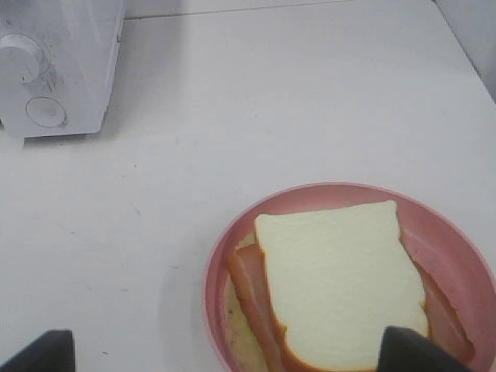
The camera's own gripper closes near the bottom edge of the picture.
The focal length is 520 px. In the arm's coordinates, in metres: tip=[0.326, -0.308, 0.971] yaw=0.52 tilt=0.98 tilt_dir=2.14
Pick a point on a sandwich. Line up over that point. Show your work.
Sandwich: pixel (340, 287)
Where the gripper would land: below the image
Offset right in the image ~ 0.070 m
Offset up in the image ~ 0.126 m
Image right, in the arm's axes = (cos(yaw), sin(yaw)) = (cos(0.52), sin(0.52)) = (0.868, 0.497)
Image up, in the arm's axes = (-sin(yaw), cos(yaw)) = (-0.497, 0.868)
Move = offset right * image right + offset up * image up = 0.070 * (0.868, 0.497) + 0.126 * (-0.497, 0.868) = (-0.002, 0.144) m
New position = tip + move = (0.326, -0.308) + (-0.002, 0.144) = (0.324, -0.164) m
Distance to move = sqrt((-0.002)**2 + 0.144**2) = 0.144 m
Lined up before the move (within 0.02 m)? 0.144 >= 0.02, so no
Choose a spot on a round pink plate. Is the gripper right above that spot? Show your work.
Round pink plate: pixel (461, 262)
Where the gripper would land: below the image
Offset right in the image ~ 0.168 m
Offset up in the image ~ 0.162 m
Image right, in the arm's axes = (cos(yaw), sin(yaw)) = (cos(0.52), sin(0.52)) = (0.868, 0.497)
Image up, in the arm's axes = (-sin(yaw), cos(yaw)) = (-0.497, 0.868)
Move = offset right * image right + offset up * image up = 0.168 * (0.868, 0.497) + 0.162 * (-0.497, 0.868) = (0.065, 0.224) m
New position = tip + move = (0.326, -0.308) + (0.065, 0.224) = (0.391, -0.084) m
Distance to move = sqrt(0.065**2 + 0.224**2) = 0.233 m
Lined up (within 0.02 m)? 0.233 >= 0.02, so no
